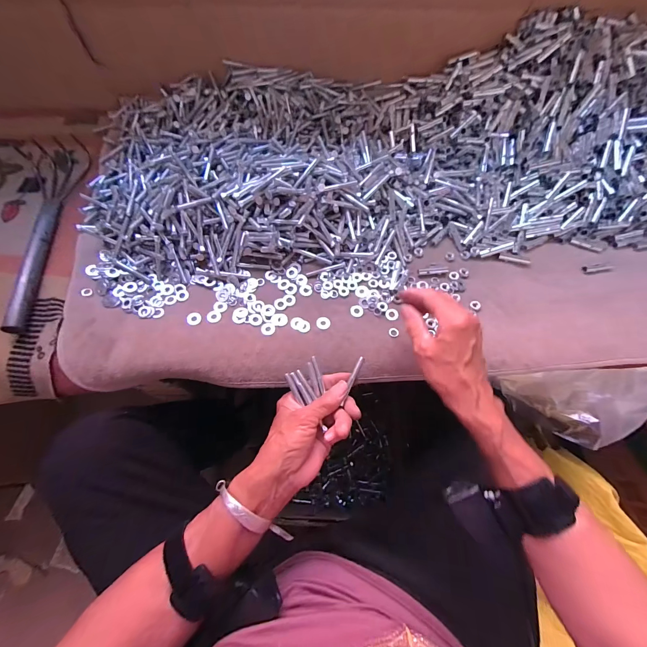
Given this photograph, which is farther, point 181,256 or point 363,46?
point 363,46

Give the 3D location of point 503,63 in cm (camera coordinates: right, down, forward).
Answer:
(27.3, -39.5, 45.5)

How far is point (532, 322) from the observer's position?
1.301ft

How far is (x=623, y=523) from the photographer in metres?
0.404

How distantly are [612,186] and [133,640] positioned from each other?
73.9 centimetres

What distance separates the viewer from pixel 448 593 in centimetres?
36.1

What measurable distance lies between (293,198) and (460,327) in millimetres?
261

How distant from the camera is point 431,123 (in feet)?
1.600

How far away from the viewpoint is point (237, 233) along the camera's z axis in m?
0.408

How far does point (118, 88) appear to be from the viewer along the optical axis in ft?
1.651

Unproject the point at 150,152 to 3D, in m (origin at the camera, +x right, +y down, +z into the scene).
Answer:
(-0.265, -0.262, 0.461)

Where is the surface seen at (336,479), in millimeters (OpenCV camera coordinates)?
(26, 321, 617)

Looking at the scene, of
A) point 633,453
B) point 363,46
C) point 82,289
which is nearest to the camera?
point 82,289

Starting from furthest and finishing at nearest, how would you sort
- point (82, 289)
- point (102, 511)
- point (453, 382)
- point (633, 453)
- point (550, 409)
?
point (633, 453), point (550, 409), point (82, 289), point (102, 511), point (453, 382)

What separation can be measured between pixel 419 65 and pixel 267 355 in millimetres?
531

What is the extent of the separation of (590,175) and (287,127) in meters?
0.457

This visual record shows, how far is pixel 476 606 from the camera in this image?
350mm

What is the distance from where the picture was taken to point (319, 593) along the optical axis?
299 mm

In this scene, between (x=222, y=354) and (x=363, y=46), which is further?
(x=363, y=46)

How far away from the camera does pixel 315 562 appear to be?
33.4cm

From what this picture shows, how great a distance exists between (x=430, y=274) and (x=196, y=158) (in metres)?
0.370

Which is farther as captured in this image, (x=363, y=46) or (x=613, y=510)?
(x=363, y=46)

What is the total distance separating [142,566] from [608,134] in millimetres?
762
